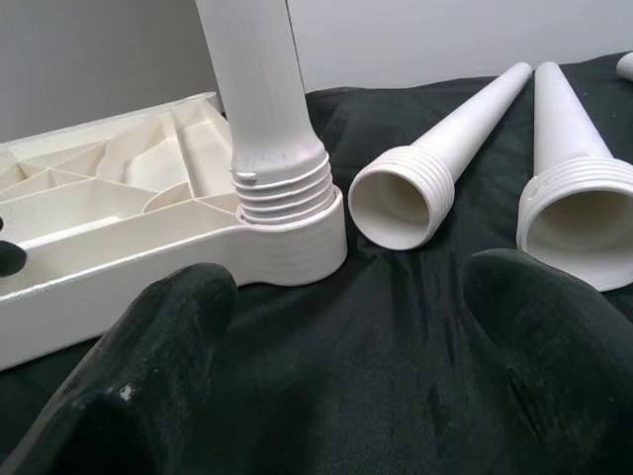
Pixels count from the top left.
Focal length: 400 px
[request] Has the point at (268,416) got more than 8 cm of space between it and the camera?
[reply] Yes.
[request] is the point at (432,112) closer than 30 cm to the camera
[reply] No.
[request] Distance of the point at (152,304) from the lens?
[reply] 7.1 cm.
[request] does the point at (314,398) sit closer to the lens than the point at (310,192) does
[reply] Yes.
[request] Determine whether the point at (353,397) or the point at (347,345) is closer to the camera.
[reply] The point at (353,397).
